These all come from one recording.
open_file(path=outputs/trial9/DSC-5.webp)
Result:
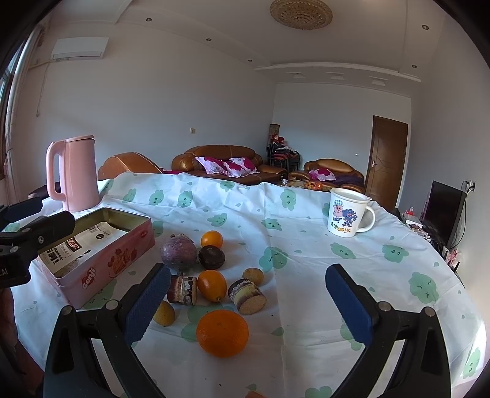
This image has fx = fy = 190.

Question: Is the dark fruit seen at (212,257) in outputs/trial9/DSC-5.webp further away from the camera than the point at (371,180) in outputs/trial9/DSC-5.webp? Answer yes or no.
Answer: No

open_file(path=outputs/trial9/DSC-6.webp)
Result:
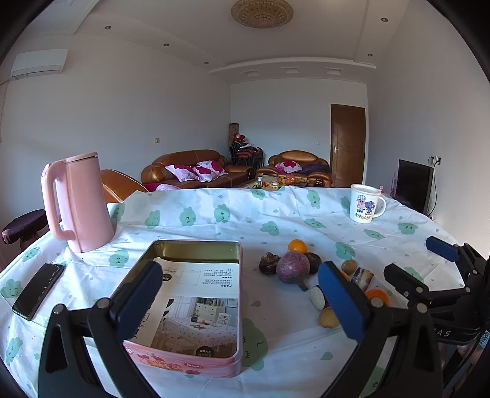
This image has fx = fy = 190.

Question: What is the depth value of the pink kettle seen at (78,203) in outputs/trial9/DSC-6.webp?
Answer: 292 millimetres

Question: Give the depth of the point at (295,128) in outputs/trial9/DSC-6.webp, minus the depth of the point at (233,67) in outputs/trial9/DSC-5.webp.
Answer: 1017 millimetres

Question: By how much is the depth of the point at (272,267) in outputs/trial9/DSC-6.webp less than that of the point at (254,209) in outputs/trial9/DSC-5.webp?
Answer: 212 millimetres

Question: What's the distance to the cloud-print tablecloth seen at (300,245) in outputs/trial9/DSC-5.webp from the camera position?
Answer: 345 millimetres

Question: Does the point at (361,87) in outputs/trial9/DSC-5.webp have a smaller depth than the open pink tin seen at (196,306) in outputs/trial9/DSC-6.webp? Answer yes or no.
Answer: No

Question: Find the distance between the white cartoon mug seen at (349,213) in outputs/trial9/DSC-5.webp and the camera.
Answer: 368 millimetres

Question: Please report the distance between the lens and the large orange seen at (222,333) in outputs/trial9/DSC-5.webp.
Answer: 130 millimetres

